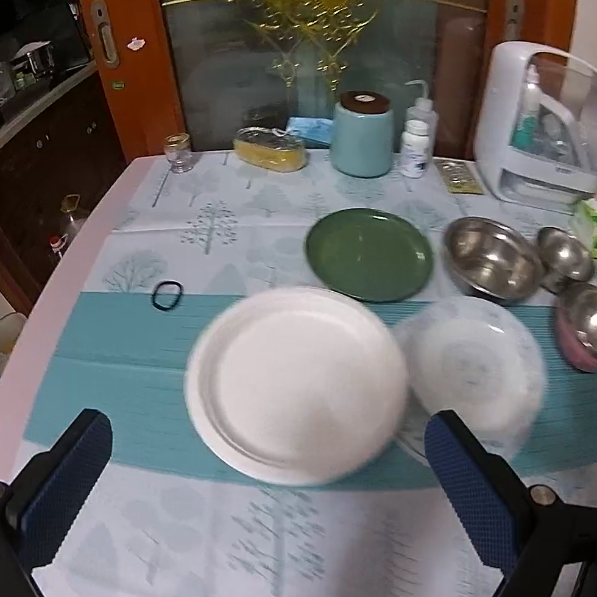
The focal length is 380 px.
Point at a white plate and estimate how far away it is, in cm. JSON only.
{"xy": [295, 379], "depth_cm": 38.5}
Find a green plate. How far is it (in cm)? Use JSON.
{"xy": [366, 253], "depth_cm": 48.7}
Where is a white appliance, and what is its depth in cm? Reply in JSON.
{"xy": [552, 118], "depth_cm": 40.4}
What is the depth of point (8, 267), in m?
1.09
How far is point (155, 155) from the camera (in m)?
0.74
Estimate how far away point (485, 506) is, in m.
0.07
